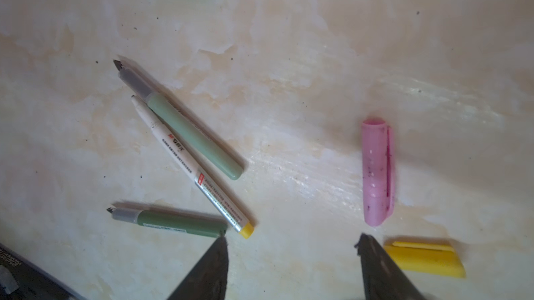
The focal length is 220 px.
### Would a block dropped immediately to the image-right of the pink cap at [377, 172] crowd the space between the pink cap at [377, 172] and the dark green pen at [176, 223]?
no

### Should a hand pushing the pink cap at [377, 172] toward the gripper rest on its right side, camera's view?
yes

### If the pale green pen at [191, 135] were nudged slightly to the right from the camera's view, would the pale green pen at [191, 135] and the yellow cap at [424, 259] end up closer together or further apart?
closer together

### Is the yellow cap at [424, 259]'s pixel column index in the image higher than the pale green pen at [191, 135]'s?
yes

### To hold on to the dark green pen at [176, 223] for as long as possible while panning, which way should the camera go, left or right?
left

